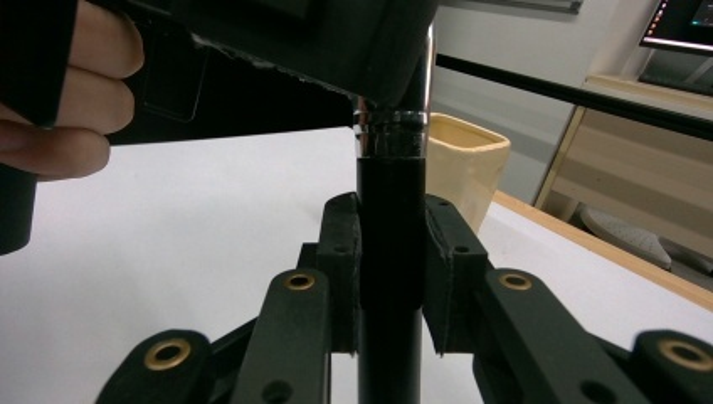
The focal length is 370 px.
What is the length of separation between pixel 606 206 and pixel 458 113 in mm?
673

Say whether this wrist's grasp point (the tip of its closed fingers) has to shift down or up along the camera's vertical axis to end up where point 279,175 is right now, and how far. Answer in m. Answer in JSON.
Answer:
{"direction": "up", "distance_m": 0.036}

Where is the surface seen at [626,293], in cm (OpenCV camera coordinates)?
(24.2, 8.2, 32.4)

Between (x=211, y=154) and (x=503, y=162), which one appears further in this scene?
(x=211, y=154)

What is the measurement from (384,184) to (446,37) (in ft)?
5.47

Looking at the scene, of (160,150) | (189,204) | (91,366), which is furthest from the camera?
(160,150)

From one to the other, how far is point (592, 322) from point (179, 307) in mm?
300

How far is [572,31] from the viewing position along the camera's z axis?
121.4 centimetres

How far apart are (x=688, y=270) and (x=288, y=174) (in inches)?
79.29

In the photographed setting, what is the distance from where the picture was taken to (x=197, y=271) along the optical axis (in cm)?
25.8

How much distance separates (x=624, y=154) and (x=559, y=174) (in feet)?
0.72

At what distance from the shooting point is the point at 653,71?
5.538ft

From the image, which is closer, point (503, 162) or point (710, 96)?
point (503, 162)

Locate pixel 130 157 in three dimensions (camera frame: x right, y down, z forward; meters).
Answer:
(-0.244, -0.048, 0.393)

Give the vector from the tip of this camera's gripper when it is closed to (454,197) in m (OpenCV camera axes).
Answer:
(0.063, -0.009, 0.152)

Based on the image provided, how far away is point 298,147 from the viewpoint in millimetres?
511

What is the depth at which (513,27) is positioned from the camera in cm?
134.1

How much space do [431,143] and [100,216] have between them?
268 millimetres

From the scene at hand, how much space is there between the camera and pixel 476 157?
10.00 inches

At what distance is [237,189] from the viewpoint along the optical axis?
0.37m

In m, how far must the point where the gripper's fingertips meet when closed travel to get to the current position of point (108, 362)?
0.17

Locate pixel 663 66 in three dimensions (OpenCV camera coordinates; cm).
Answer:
(140.7, -61.8, 165.9)

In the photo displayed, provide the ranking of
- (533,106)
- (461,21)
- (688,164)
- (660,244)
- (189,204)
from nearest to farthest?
(189,204)
(688,164)
(533,106)
(461,21)
(660,244)

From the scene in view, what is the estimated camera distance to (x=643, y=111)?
0.91m

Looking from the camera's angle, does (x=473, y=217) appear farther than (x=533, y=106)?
No

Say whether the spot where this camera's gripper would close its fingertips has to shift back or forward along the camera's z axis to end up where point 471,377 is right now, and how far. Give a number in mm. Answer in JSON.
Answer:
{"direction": "forward", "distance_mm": 105}

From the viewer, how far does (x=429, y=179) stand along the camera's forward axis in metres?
0.26
